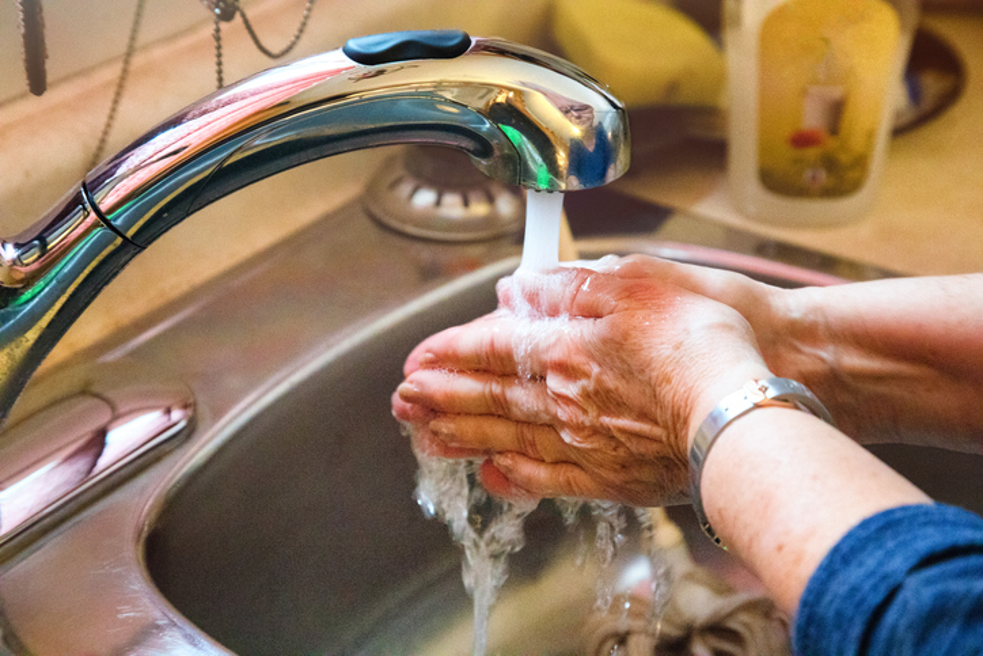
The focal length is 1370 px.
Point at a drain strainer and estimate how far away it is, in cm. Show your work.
Position in the image: (443, 197)
Endpoints: (369, 182), (524, 213)
Span in the image = √((524 − 369)² + (213 − 182)²) = 158 px
Real span ≈ 8.8 cm
Depth = focal length × real span ÷ span in the image = 1370 × 8.8 ÷ 158 = 76.3 cm
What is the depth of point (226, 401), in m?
0.64
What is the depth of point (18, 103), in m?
0.64
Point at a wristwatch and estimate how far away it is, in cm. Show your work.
Position in the image: (739, 409)
Endpoints: (690, 499), (790, 379)
Span in the image = √((790 − 690)² + (499 − 379)²) = 156 px
Real span ≈ 5.6 cm
Depth = focal length × real span ÷ span in the image = 1370 × 5.6 ÷ 156 = 49.2 cm
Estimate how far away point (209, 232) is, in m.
0.72
